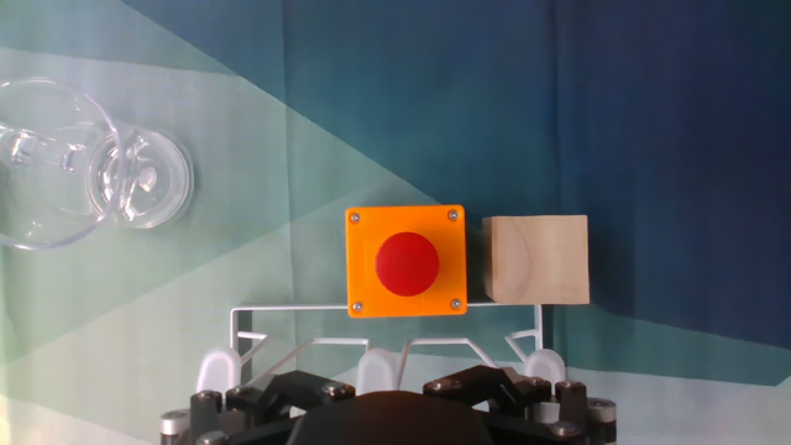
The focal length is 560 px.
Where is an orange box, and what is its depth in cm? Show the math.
Position in the image: (404, 240)
Edges: (347, 262), (465, 259)
Size in the image = sqrt((465 - 347)**2 + (262 - 259)**2) = 118 px
True size ~ 7.6 cm
Distance from the camera = focal length * true size / size in the image = 560 * 7.6 / 118 = 36.1 cm
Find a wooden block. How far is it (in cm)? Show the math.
Position in the image: (537, 245)
Edges: (485, 261), (587, 259)
Size in the image = sqrt((587 - 485)**2 + (261 - 259)**2) = 102 px
True size ~ 6.7 cm
Distance from the camera = focal length * true size / size in the image = 560 * 6.7 / 102 = 36.8 cm
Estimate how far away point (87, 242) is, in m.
0.424
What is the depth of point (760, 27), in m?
0.438
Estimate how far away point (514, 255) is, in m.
0.375
